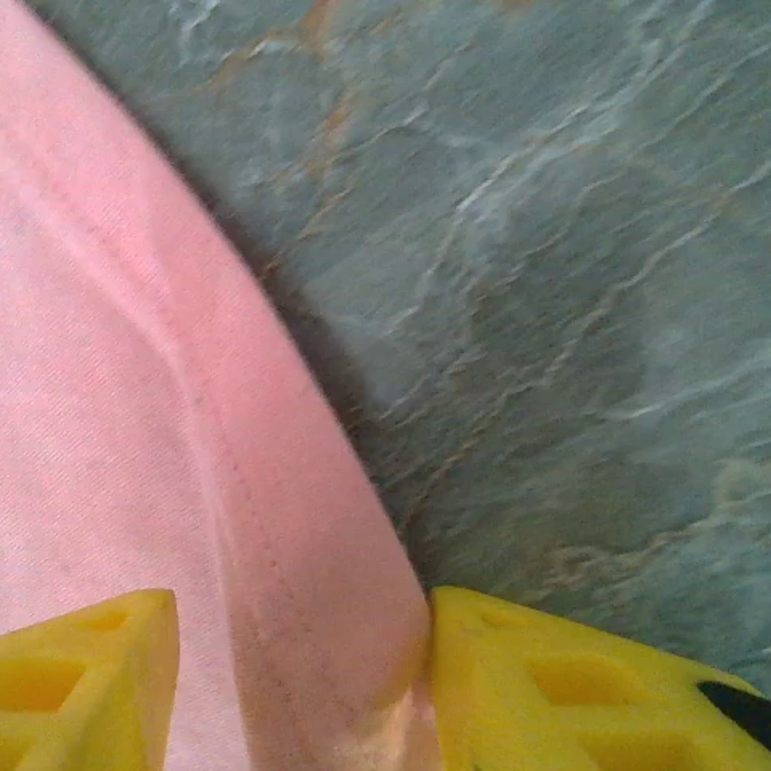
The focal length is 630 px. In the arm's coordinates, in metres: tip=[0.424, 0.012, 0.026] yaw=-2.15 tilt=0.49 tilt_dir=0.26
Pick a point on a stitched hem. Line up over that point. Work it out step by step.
Stitched hem: pixel (309, 579)
Going straight down, the gripper lands at: (301, 616)
Gap right in the picture: about 0.001 m
Gap up in the picture: about 0.006 m
Picture right, in the arm's axes = (cos(yaw), sin(yaw)) = (cos(-2.15), sin(-2.15)) = (-0.547, -0.837)
Picture up, in the arm's axes = (-sin(yaw), cos(yaw)) = (0.837, -0.547)
Move = gap right * picture right + gap up * picture up = 0.001 * (-0.547, -0.837) + 0.006 * (0.837, -0.547) = (0.004, -0.004) m
Target = tip + move = (0.424, 0.012) + (0.004, -0.004) = (0.428, 0.008) m
Distance to move = sqrt(0.004^2 + (-0.004)^2) = 0.006 m
Lined up before moving (within 0.02 m)? 0.006 < 0.02, so yes
